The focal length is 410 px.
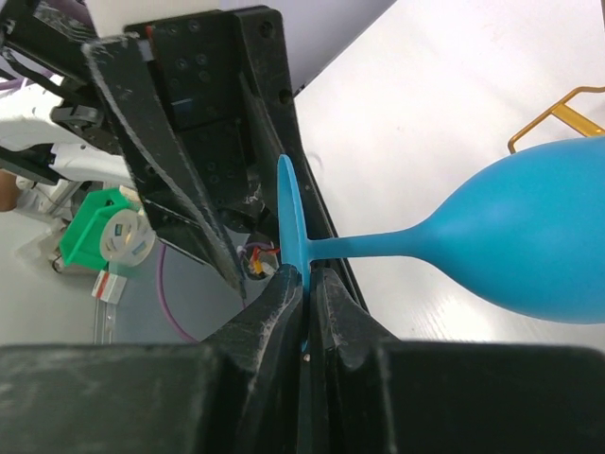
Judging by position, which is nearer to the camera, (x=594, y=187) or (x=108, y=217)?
(x=594, y=187)

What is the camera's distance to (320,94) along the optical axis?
649 millimetres

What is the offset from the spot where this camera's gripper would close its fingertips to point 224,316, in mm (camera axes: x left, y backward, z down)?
(117, -455, 114)

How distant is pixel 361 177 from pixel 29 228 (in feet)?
9.05

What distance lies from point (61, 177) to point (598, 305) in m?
0.55

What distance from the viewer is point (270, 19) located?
0.19 m

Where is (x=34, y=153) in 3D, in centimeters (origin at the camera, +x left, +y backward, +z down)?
(31.2, -47.9, -8.5)

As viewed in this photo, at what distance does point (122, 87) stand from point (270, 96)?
0.06 metres

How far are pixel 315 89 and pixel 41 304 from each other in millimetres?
2348

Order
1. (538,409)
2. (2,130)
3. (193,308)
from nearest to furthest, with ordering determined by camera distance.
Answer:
1. (538,409)
2. (2,130)
3. (193,308)

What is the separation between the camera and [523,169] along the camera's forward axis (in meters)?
0.15

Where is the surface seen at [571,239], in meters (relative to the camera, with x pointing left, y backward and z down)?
(-0.091, -0.134, 0.004)

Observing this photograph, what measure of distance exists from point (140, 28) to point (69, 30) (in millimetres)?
76

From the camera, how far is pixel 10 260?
238.5 centimetres

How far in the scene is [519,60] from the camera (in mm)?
433

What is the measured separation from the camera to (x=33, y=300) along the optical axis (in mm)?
2322

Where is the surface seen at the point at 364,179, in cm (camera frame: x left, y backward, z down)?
(-8.0, -52.0, -6.1)

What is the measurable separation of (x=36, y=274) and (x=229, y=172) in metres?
2.71

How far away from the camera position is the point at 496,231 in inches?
5.66

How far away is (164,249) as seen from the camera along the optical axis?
2.398 ft

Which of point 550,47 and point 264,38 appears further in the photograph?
point 550,47

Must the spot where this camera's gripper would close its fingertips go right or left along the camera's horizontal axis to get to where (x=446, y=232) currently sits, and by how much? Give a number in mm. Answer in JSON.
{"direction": "right", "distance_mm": 53}

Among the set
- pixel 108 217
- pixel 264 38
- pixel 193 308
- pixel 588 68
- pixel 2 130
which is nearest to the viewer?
pixel 264 38

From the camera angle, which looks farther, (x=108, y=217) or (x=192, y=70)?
(x=108, y=217)

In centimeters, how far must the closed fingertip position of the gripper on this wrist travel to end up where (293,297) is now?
3.6

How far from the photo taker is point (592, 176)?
138 millimetres

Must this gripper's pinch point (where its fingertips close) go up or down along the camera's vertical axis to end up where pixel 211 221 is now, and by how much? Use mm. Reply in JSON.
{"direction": "up", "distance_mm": 20}
